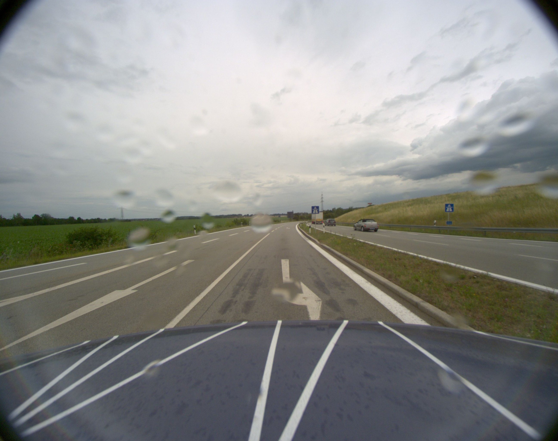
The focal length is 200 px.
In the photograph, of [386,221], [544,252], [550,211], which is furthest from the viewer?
[386,221]

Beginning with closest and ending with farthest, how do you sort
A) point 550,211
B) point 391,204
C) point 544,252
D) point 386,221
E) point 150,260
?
point 150,260
point 544,252
point 550,211
point 386,221
point 391,204

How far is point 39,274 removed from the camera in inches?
263

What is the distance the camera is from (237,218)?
46.3 meters

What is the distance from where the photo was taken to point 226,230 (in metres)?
28.9

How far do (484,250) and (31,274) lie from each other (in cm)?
1851

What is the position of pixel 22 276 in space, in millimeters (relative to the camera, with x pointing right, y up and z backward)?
(-8766, -1818, -6671)

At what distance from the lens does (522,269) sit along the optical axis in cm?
580

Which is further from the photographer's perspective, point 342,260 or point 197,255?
point 197,255

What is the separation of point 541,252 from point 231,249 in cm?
1421

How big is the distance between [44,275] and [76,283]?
9.25ft

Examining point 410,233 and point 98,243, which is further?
point 410,233

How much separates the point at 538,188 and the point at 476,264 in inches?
1580

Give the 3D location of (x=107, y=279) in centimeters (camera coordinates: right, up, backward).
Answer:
(-493, -161, -560)

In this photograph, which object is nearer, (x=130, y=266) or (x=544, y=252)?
(x=130, y=266)

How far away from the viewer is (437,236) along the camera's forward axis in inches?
660

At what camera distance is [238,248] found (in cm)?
1087

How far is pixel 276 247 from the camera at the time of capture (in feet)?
36.5

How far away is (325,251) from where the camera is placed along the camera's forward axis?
962cm

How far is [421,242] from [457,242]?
2139 mm

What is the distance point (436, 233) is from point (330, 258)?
682 inches

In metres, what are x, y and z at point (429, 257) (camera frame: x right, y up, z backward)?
(5.95, -1.38, -7.82)

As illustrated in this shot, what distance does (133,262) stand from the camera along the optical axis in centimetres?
767
